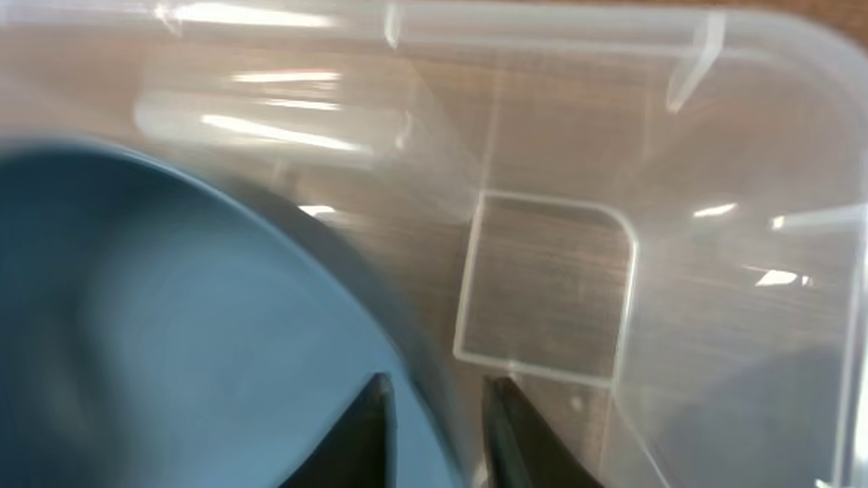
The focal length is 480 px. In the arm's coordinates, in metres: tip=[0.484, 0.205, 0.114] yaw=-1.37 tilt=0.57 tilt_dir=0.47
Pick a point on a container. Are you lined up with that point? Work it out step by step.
Container: at (619, 175)
Where the gripper would land: (498, 329)
Offset right in the image ≈ 0.054 m
Offset up in the image ≈ 0.069 m
Image right, in the arm's axes = (cos(yaw), sin(yaw)) = (cos(-1.37), sin(-1.37)) = (0.199, -0.980)
Image up, in the arm's axes = (-sin(yaw), cos(yaw)) = (0.980, 0.199)
Move = offset right * image right + offset up * image up = 0.054 * (0.199, -0.980) + 0.069 * (0.980, 0.199) = (0.078, -0.039) m
New position = tip + move = (0.484, 0.205) + (0.078, -0.039) = (0.562, 0.166) m
Distance to move = sqrt(0.078^2 + (-0.039)^2) = 0.087 m
Lined up (within 0.02 m)? 0.087 >= 0.02, so no
